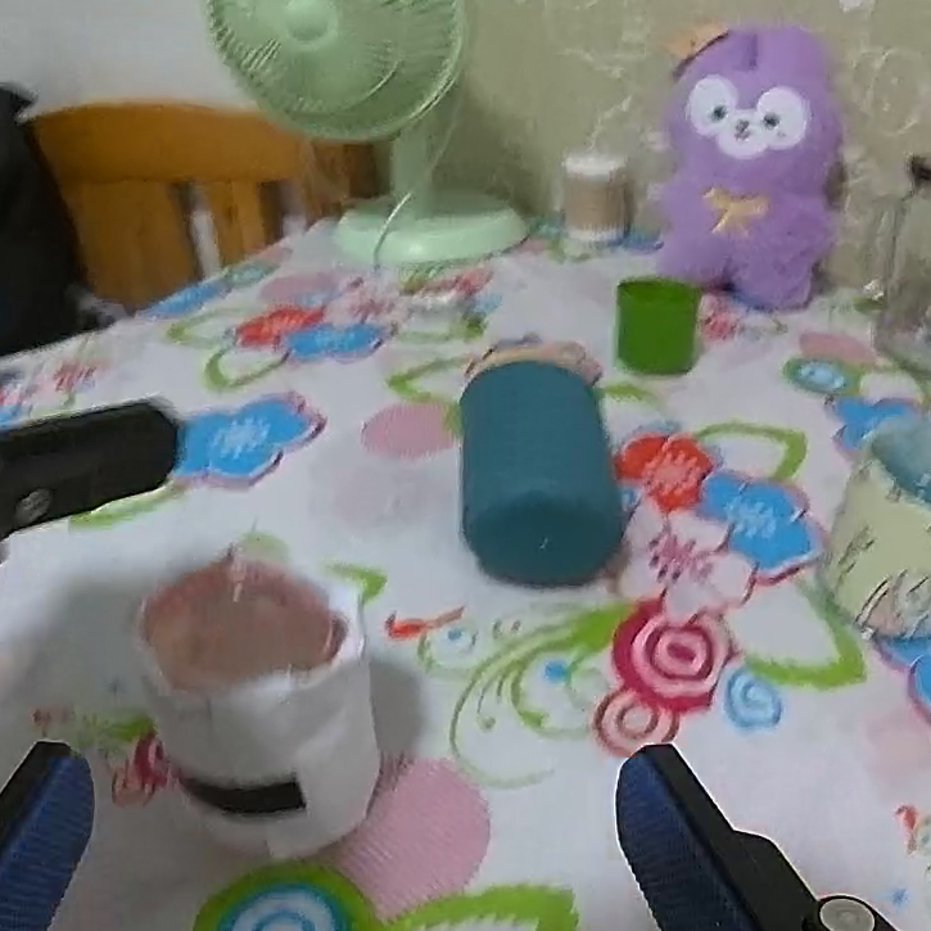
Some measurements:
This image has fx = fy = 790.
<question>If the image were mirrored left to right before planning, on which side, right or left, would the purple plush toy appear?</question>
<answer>left</answer>
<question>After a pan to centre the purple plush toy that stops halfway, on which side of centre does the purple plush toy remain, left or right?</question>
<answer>right</answer>
